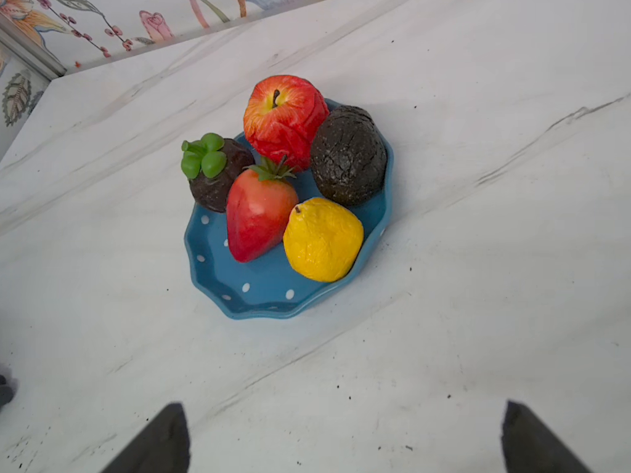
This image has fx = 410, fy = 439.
Which side of the frame, right or left, would you cut away to lose the green-topped dark fruit near x=215, y=159 while keeping the avocado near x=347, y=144?
A: right
B: left
B
Sliding a ruler held flat across the picture from its top edge downward, which of the lemon or the green-topped dark fruit near x=215, y=159 does the ruler reach first?
A: the lemon
B: the green-topped dark fruit
B
Going from the top of the image toward the bottom, which do you get to later: the lemon or the red apple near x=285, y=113?
A: the red apple
B: the lemon
B
Which direction should a lid resting on the avocado be shifted in the image to cover the green-topped dark fruit near x=215, y=159 instead, left or right?
A: left
B: right
A
